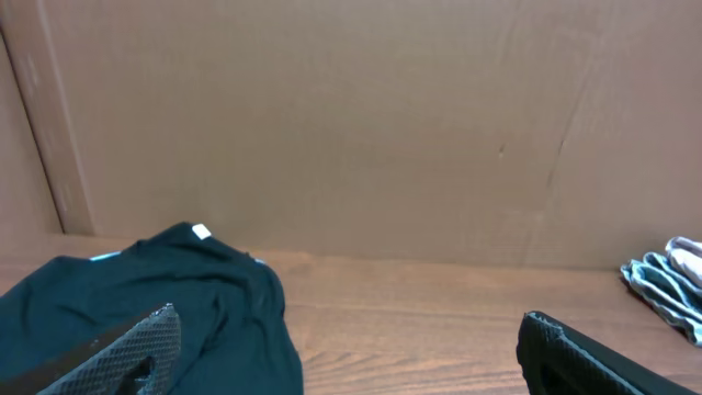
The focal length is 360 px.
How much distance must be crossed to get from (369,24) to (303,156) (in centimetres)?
22.6

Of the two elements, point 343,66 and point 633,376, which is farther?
point 343,66

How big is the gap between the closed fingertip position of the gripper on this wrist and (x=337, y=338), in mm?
397

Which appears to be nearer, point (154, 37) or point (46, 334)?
point (46, 334)

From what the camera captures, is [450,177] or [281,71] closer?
[281,71]

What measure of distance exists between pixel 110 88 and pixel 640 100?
838 mm

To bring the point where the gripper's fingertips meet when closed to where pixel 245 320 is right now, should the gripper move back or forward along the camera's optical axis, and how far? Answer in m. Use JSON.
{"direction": "forward", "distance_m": 0.361}

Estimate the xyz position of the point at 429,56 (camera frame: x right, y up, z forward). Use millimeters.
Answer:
(115, 212, 531)

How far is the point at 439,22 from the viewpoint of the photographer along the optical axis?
0.51 m

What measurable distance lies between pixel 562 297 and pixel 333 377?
1.385 feet

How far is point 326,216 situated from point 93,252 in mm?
407

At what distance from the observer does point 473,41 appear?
522 mm

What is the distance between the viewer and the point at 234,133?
0.58m

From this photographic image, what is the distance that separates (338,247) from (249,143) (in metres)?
0.25

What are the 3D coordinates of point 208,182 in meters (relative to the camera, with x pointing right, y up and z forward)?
(-0.249, 0.028, 0.618)

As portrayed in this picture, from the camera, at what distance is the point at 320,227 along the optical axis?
0.65 metres

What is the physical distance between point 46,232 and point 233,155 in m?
0.39

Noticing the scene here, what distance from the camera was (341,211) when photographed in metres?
0.64

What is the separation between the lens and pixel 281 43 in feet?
1.71

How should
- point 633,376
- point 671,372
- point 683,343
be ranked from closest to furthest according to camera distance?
point 633,376 → point 671,372 → point 683,343

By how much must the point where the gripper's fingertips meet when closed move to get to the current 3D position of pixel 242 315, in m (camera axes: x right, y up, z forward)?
(-0.142, -0.119, 0.369)

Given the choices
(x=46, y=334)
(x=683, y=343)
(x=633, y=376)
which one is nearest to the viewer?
(x=633, y=376)

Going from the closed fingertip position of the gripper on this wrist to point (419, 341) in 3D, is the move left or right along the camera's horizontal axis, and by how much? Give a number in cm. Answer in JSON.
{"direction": "right", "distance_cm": 9.0}

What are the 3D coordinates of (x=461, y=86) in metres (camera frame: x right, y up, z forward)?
(0.169, 0.174, 0.551)

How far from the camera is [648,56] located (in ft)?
1.76

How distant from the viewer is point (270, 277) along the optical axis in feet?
1.78

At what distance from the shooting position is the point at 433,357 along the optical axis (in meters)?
0.45
